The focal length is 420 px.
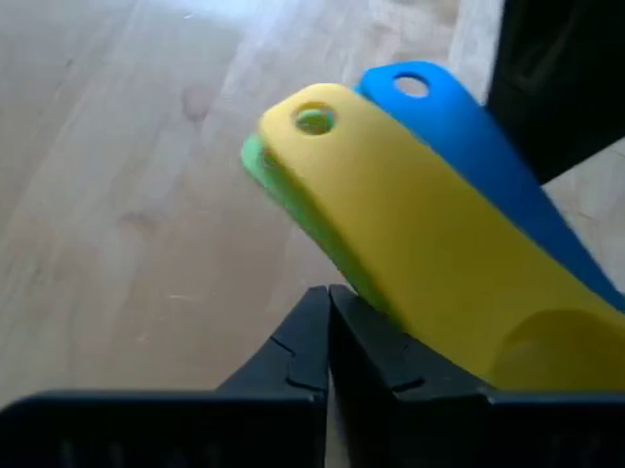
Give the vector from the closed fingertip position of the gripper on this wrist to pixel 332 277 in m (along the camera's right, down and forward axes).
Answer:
(0.004, -0.003, 0.055)

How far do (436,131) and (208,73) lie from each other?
0.105m

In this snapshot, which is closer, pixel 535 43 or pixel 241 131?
pixel 535 43

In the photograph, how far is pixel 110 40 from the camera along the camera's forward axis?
0.544ft

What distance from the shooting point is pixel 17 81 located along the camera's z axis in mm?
151

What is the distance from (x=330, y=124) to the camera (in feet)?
0.360

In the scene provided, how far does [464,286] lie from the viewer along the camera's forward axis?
9.5 centimetres

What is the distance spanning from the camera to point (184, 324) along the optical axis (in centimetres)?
14.5

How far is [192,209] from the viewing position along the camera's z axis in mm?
157

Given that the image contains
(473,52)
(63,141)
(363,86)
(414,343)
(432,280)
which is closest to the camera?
(414,343)

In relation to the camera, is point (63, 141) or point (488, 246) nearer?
point (488, 246)

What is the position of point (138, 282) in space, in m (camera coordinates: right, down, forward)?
(-0.061, 0.017, 0.144)

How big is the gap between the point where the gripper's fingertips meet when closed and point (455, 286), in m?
0.033

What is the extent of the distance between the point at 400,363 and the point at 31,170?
0.474 feet

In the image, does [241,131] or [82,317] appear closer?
[82,317]

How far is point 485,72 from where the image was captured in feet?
0.711

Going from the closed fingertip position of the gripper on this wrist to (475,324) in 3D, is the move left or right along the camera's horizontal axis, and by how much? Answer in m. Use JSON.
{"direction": "right", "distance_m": 0.031}

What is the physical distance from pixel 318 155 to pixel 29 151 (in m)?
0.113

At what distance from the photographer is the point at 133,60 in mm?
166

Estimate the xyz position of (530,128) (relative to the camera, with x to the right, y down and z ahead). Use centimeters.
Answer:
(5.8, -2.8, 11.5)

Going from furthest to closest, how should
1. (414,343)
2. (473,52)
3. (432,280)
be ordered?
(473,52)
(432,280)
(414,343)

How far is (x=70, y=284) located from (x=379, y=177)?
109 mm

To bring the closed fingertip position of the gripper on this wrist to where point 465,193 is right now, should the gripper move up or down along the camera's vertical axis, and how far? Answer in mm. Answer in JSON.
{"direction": "up", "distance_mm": 30}

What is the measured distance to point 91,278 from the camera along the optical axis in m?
0.140

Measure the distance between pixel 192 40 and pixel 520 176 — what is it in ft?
0.458

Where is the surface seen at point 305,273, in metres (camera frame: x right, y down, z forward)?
(-0.003, 0.015, 0.162)

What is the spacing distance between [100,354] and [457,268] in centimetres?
11.4
